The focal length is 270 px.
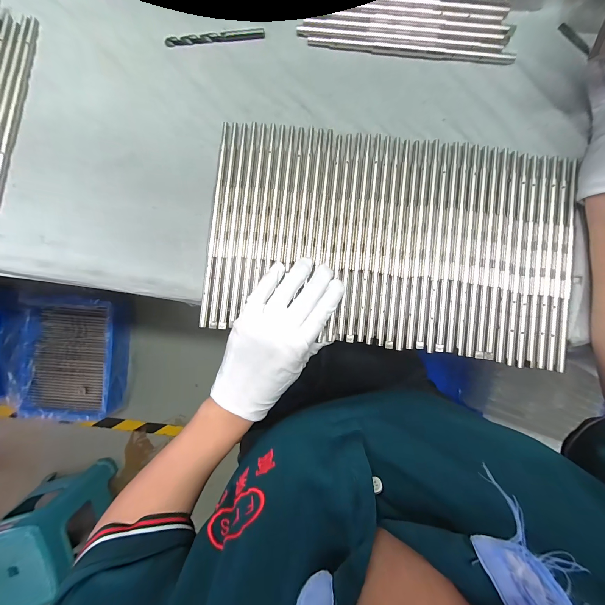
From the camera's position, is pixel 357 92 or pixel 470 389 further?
pixel 470 389

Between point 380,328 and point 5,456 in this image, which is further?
point 5,456

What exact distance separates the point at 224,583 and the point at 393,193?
331 millimetres

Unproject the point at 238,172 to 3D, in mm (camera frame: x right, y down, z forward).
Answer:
(-66, -134, 278)

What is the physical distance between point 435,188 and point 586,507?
0.268 metres

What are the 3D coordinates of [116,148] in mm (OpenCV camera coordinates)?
(-197, -164, 286)

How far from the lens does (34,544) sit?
79.7 centimetres

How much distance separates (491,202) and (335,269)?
171 mm

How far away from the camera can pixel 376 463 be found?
20.1 centimetres

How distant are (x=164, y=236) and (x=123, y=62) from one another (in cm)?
19.7

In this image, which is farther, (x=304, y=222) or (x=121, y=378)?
(x=121, y=378)

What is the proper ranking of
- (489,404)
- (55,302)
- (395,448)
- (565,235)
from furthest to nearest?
(55,302) → (489,404) → (565,235) → (395,448)

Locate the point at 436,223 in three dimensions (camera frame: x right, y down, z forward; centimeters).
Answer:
(13.5, -8.0, 27.1)

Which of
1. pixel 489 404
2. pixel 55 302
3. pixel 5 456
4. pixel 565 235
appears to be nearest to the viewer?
pixel 565 235

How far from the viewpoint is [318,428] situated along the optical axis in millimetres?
234

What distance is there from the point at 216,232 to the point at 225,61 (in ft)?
0.607

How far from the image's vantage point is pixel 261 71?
11.19 inches

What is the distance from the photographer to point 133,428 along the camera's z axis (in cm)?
102.9

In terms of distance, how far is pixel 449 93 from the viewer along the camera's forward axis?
280 millimetres

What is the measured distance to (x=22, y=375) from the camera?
2.975 feet

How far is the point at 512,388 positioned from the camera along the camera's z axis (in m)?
0.533

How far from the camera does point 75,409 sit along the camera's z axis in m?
0.919

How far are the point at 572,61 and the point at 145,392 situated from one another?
1.320 m
